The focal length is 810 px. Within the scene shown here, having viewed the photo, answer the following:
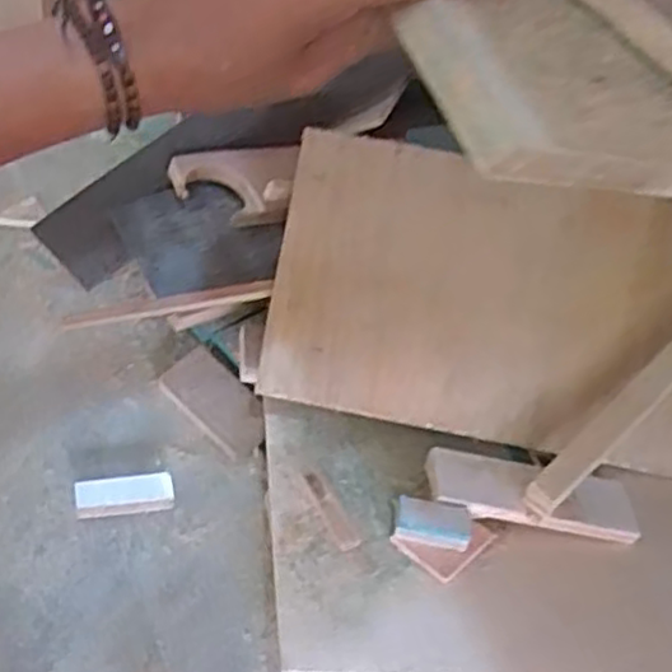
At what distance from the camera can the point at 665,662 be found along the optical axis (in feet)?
1.867

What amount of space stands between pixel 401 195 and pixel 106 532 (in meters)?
0.369

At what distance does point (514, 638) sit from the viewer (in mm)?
569

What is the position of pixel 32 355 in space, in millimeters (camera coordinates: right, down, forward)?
(-292, 19, 735)

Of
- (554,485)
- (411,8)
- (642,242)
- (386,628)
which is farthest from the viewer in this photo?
(642,242)

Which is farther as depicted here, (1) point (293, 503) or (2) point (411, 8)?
(1) point (293, 503)

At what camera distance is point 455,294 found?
67.0 centimetres

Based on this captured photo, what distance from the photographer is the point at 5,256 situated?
0.826 meters

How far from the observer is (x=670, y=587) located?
2.005ft

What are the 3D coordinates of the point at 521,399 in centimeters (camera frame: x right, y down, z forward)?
(13.8, 4.9, 67.1)

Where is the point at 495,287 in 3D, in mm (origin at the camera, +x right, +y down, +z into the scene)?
(120, -39, 675)

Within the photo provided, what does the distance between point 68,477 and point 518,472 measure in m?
0.369

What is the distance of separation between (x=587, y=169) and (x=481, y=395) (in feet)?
1.211

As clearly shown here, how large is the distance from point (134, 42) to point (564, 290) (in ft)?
1.471

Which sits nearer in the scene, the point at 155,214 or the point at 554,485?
the point at 554,485

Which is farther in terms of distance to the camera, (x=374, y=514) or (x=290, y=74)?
(x=374, y=514)

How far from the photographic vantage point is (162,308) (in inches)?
25.64

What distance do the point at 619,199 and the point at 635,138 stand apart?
1.271 ft

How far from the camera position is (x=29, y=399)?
2.363 feet

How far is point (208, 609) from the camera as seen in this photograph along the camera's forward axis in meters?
0.631

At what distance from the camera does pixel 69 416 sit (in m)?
0.715

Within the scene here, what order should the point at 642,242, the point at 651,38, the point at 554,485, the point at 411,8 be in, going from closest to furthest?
the point at 411,8 < the point at 651,38 < the point at 554,485 < the point at 642,242

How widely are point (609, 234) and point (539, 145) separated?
1.432 feet
